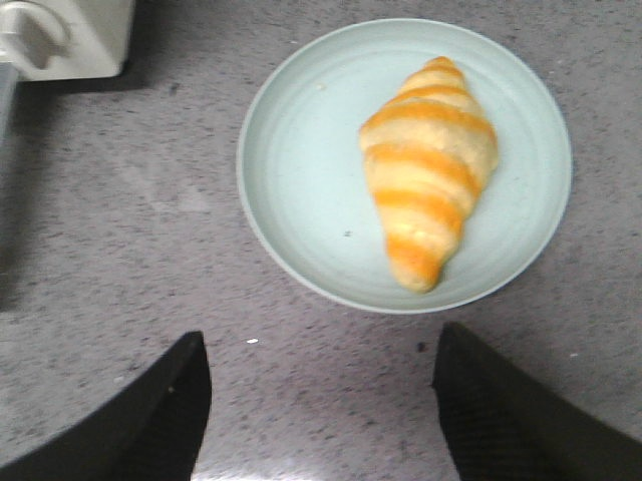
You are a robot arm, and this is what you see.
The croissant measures 7.9 centimeters across.
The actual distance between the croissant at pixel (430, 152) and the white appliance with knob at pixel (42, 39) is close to 23.1 centimeters.
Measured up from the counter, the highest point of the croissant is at 5.1 centimeters.
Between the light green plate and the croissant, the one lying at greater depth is the light green plate.
